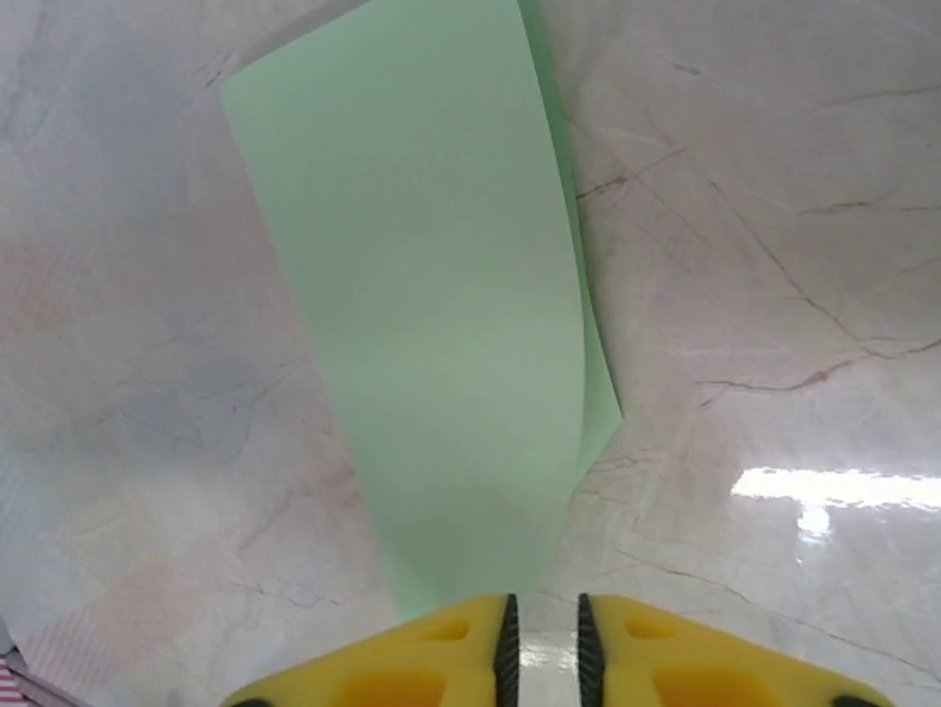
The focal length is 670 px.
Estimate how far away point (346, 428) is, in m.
0.209
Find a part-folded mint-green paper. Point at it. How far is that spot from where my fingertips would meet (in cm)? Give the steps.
Where the fingertips would meet: pixel (547, 628), depth ≈ 9.3 cm
Part-folded mint-green paper: pixel (399, 133), depth ≈ 15.8 cm
Forward = object depth - fingertip depth = 15.8 - 9.3 = 6.5 cm
Right of the fingertips ≈ -3.4 cm
Down from the fingertips ≈ -9.2 cm
Straight-line distance = √(forward² + right² + down²) = √(6.5² + (-3.4)² + (-9.2)²) = 11.8 cm
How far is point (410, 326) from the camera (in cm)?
17.8
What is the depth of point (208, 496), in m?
0.276
